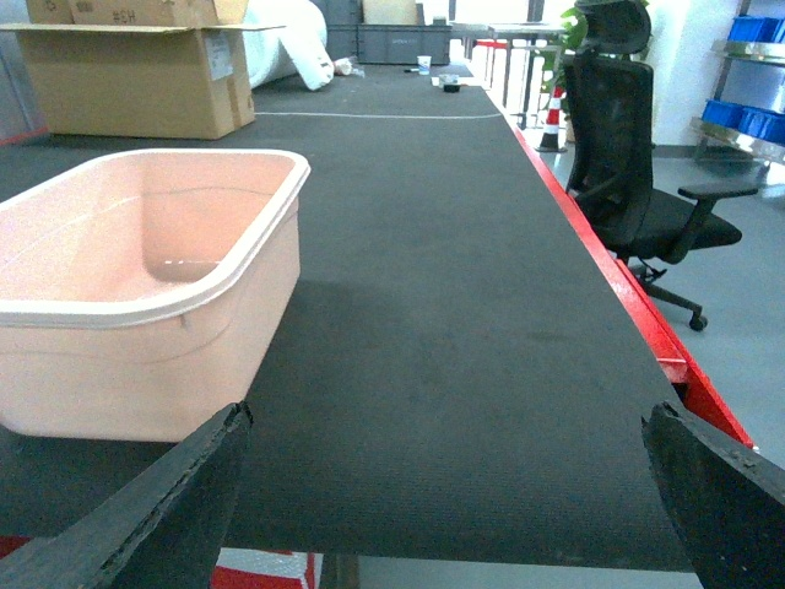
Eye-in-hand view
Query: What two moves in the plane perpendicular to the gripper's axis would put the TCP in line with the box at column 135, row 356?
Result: left by 17.6 centimetres; down by 10.9 centimetres
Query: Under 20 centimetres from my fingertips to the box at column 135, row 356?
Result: no
